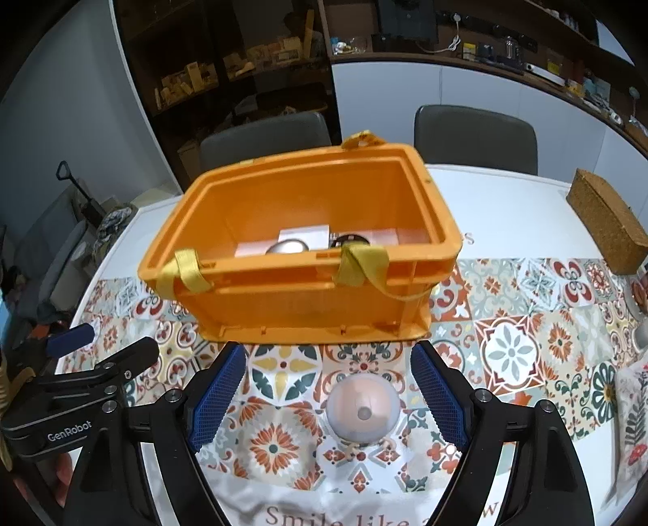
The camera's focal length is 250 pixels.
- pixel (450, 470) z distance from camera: 17.2 cm.
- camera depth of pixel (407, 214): 27.0 cm.
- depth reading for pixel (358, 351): 27.3 cm.
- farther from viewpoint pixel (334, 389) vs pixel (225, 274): Pixel (334, 389).
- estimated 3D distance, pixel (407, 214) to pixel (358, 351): 16.5 cm.
